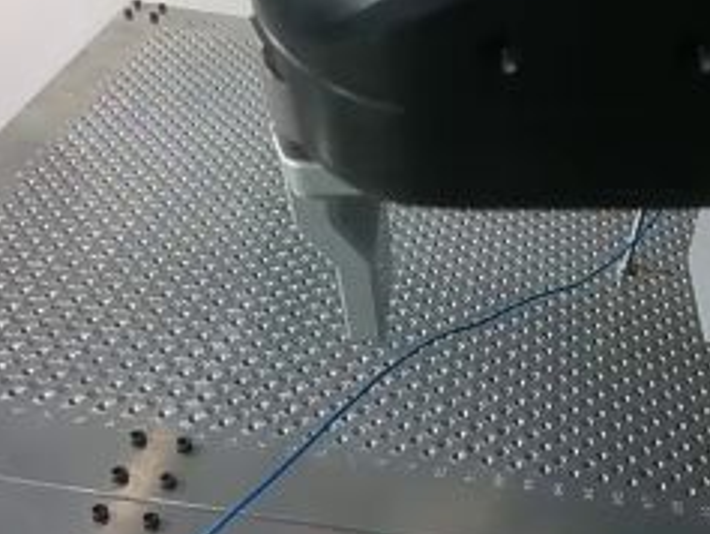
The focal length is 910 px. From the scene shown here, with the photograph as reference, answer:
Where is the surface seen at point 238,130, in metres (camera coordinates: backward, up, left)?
(-0.936, 0.136, 0.115)

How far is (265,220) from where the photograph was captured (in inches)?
32.10

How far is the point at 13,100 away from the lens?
1842 mm

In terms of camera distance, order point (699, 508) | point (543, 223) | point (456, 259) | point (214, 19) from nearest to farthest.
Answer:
point (699, 508), point (456, 259), point (543, 223), point (214, 19)

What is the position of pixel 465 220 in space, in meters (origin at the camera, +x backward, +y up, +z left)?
(-0.831, 0.043, -0.101)

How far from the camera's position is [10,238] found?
0.78 m

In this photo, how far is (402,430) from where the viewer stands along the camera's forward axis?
62.7cm

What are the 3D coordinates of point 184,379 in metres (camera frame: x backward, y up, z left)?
(-0.658, -0.079, 0.118)

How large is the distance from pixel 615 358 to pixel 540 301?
8.3 cm

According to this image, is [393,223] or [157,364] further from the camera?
[393,223]

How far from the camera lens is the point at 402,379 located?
2.187ft

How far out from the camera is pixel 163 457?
0.60 m

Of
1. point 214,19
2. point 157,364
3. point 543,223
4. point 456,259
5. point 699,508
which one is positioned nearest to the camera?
point 699,508

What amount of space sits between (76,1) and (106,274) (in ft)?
3.56

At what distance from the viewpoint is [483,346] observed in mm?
699

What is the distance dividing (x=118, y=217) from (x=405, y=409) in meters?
0.32

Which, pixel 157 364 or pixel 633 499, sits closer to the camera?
pixel 633 499

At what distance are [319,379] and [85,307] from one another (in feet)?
0.62

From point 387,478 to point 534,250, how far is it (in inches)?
11.53

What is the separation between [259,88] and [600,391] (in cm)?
53.3

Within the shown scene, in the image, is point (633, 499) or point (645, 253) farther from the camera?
point (645, 253)

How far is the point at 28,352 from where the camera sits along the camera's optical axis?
67.4 centimetres

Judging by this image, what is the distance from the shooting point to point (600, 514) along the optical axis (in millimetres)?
575
